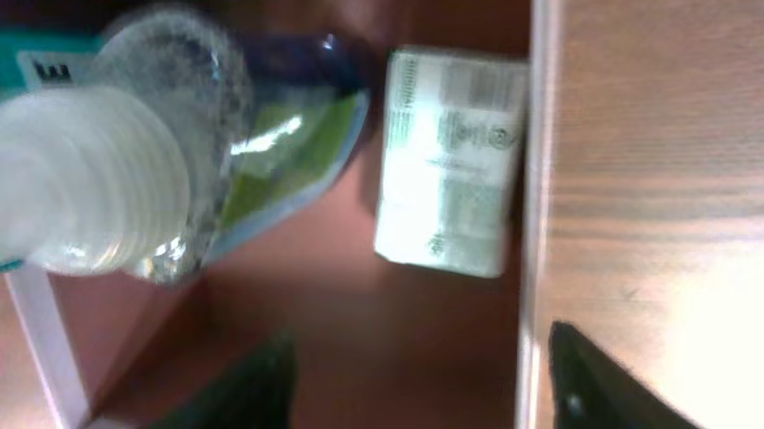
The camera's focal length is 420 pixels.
so is the white strip seen at [30, 286] left of the tool tip or what
Format: JSON
Answer: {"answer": true}
How far forward is the white strip seen at [30, 286], measured from the fingertips along where the gripper points? [centimetres] A rough figure will do. Format: JSON
Answer: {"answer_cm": 6}
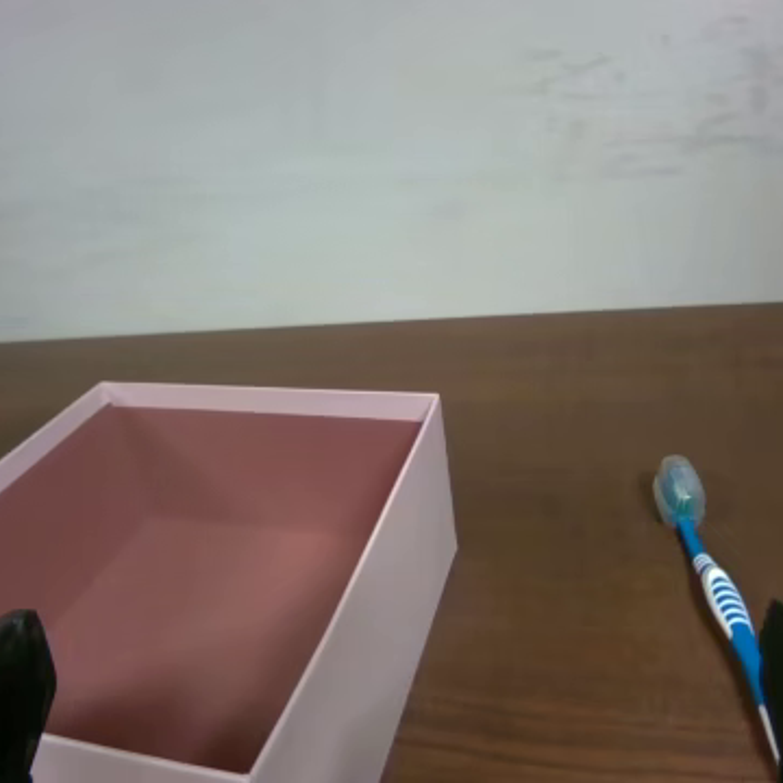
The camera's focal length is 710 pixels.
so is the toothbrush seen at [677, 479] left of the tool tip or what
Format: JSON
Answer: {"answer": false}
How far forward is the toothbrush seen at [677, 479], measured from the fingertips along where the gripper points? [centimetres] A rough figure will do. Format: JSON
Answer: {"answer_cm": 24}
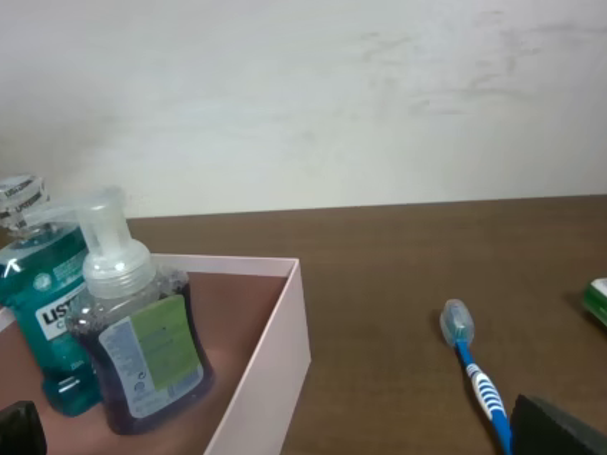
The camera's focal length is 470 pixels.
so is the toothbrush seen at [455, 315] left of the tool tip or what
Format: JSON
Answer: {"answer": false}
How far forward is the bottle seen at [35, 279], measured from the fingertips along where the gripper points? [centimetres] A rough figure will do. Format: JSON
Answer: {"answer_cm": 19}
